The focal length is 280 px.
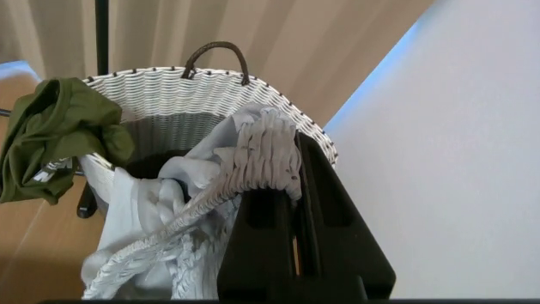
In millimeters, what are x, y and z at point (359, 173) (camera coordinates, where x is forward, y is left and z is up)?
(861, -274, -67)

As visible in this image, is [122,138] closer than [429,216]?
Yes

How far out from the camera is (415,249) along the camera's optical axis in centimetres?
67.7

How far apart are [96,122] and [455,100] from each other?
2.389 feet

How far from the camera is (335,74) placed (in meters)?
0.93

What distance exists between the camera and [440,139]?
0.66 m

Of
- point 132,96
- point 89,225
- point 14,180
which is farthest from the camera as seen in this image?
point 89,225

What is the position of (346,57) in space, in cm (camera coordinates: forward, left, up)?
(87.9, -24.0, 29.7)

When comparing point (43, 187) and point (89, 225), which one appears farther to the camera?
point (89, 225)

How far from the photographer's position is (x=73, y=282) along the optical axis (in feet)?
2.09

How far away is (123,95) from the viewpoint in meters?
0.53

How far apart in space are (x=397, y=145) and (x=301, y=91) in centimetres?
41.6

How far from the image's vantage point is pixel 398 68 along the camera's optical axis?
789mm

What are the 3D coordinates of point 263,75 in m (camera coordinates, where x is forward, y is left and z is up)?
(0.972, 0.020, 0.266)

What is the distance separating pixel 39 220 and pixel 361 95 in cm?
95.7

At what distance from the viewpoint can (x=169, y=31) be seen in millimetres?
817

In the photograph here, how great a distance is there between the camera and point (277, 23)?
0.84 metres

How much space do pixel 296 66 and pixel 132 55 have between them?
52.7cm

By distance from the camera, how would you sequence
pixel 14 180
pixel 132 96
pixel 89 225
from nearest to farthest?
pixel 14 180
pixel 132 96
pixel 89 225

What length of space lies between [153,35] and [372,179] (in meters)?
0.77

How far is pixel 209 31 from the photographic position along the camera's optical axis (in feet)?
2.74

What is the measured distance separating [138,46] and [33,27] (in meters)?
0.29

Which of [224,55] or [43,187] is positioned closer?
[43,187]
